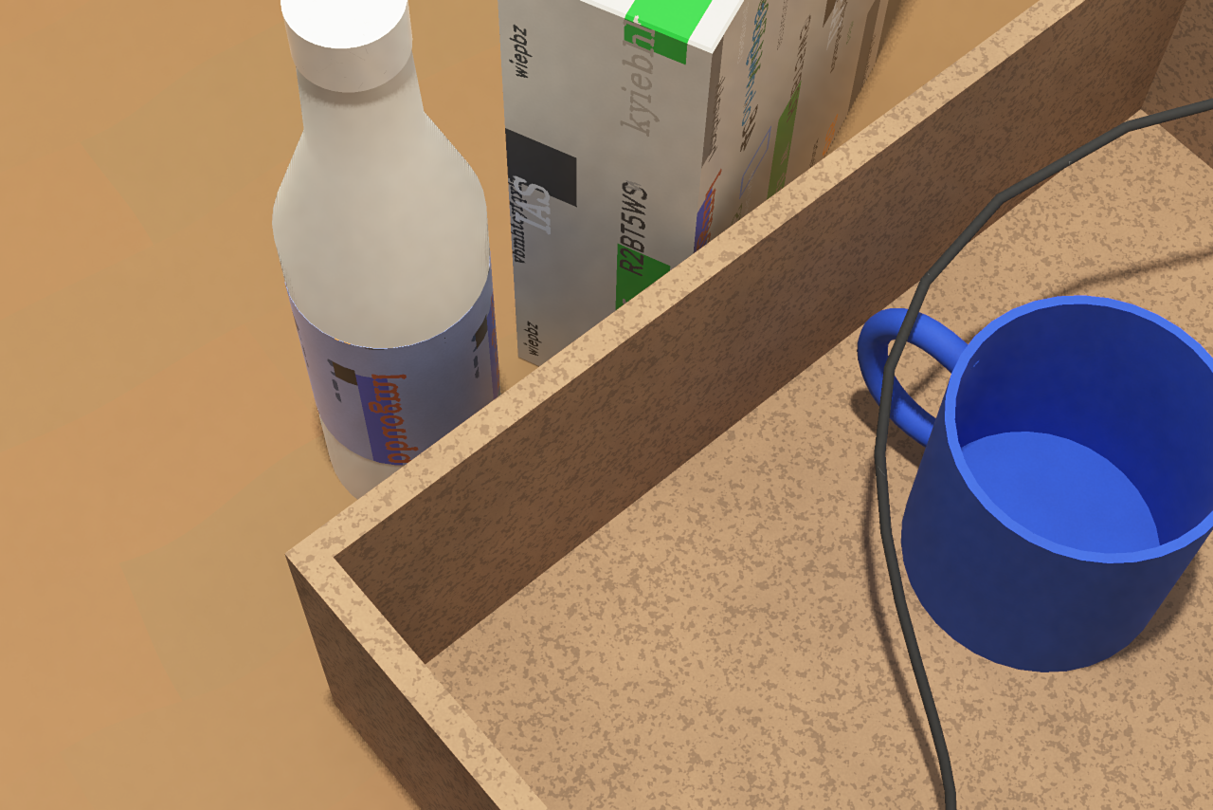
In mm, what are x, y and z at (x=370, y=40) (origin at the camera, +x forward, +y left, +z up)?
(459, 56, 86)

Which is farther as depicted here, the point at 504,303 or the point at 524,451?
the point at 504,303

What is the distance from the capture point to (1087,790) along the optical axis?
0.611 meters

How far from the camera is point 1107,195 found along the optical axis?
71.6 cm

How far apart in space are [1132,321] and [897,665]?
13.3cm

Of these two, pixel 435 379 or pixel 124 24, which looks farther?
pixel 124 24

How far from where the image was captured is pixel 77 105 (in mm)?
733

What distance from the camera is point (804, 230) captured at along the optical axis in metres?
0.584

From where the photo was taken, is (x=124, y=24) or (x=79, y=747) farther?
(x=124, y=24)

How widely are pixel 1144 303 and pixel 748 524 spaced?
168 millimetres

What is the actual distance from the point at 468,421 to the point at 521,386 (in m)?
0.018

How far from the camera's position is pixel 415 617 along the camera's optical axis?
1.942ft

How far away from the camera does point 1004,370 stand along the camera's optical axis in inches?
24.42

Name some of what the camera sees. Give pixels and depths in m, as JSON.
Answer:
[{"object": "mug", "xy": [1061, 463], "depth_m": 0.660}]

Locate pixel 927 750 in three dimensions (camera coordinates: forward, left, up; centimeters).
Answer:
(61.6, -10.1, -10.9)

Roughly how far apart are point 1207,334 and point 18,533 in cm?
41.5

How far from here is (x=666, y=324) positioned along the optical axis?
563mm

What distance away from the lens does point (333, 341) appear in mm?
557
